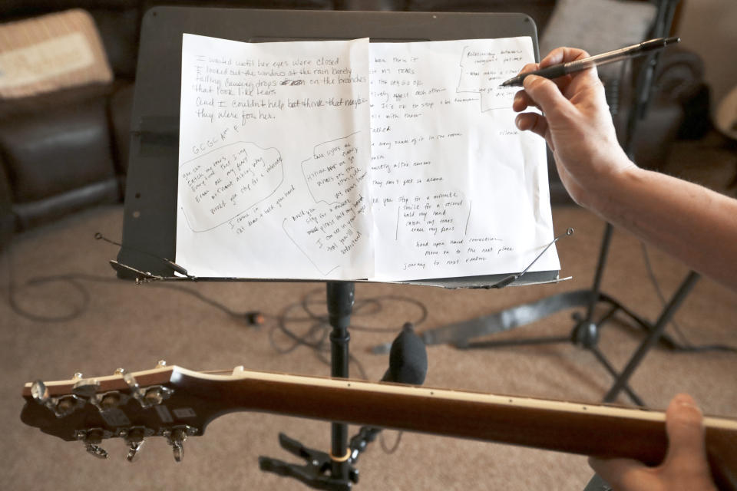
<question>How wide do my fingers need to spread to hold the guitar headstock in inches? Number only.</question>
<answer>3.2</answer>
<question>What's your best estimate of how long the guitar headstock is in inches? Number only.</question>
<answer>7.0</answer>
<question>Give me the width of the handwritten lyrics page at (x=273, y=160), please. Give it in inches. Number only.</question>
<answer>7.7</answer>
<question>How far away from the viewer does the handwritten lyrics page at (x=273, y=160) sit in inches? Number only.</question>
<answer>28.1</answer>
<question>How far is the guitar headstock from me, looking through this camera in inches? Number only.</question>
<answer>24.2</answer>
